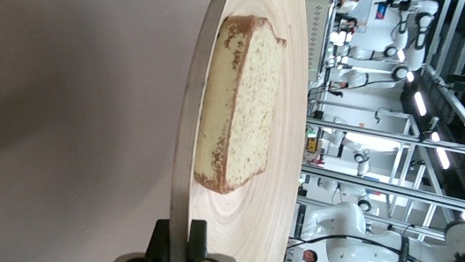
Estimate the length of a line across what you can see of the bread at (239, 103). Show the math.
Physical size ≈ 9.2 cm
Endpoints: (224, 192), (254, 17)
Apparent size = √((254 − 224)² + (192 − 17)²) = 178 px
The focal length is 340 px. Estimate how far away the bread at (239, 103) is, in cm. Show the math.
Depth = focal length × physical size / apparent size = 340 × 9.2 / 178 = 17.6 cm
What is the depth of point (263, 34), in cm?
18.6
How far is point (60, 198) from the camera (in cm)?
32.8
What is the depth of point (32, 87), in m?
0.273
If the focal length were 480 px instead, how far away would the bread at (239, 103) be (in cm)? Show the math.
Depth = focal length × physical size / apparent size = 480 × 9.2 / 178 = 24.8 cm
